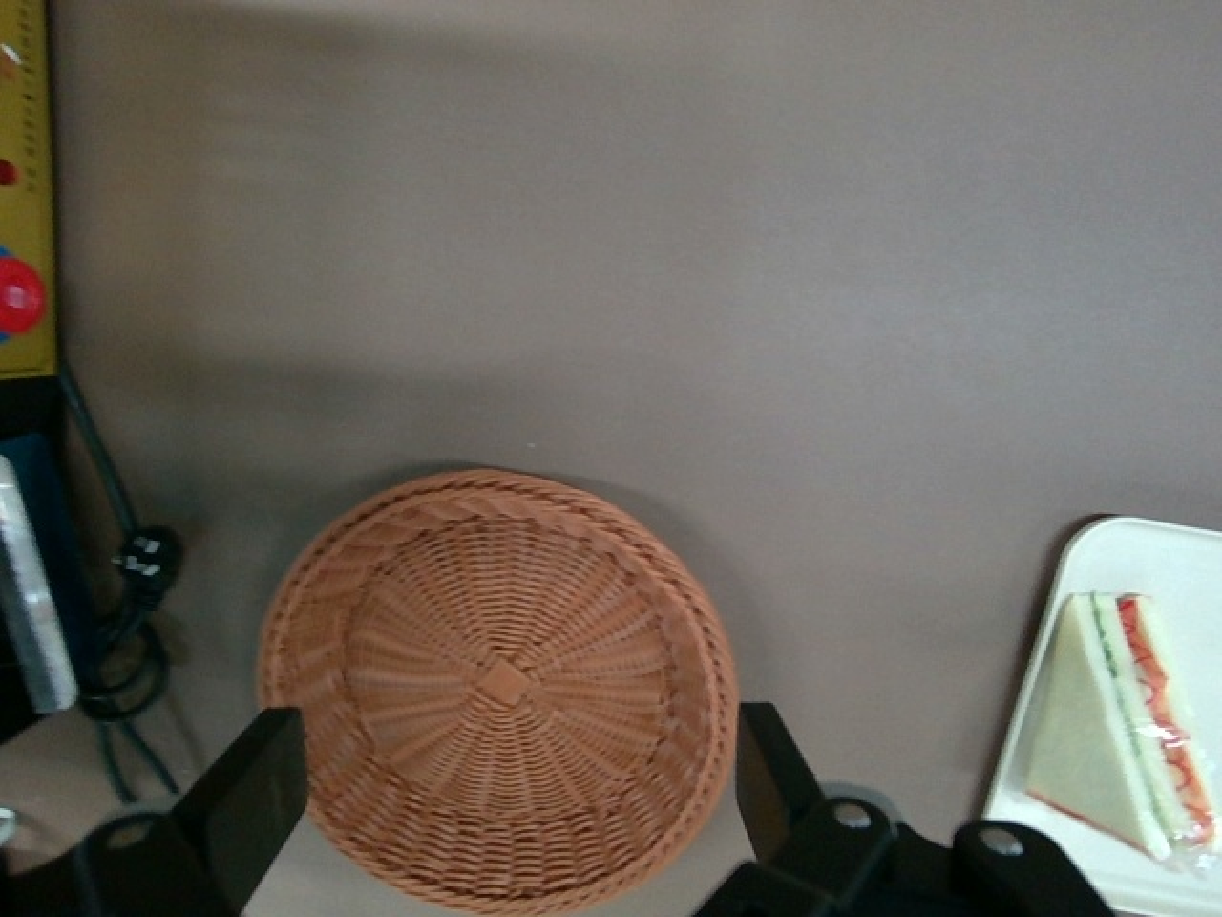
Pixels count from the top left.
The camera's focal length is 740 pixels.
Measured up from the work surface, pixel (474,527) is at 1.7 cm.
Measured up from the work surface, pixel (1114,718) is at 6.3 cm.
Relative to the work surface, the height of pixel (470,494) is 5.4 cm.
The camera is 45.6 cm above the work surface.
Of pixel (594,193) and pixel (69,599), pixel (594,193) is lower.
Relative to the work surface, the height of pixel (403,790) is 1.9 cm.
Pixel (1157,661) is 3.7 cm above the work surface.
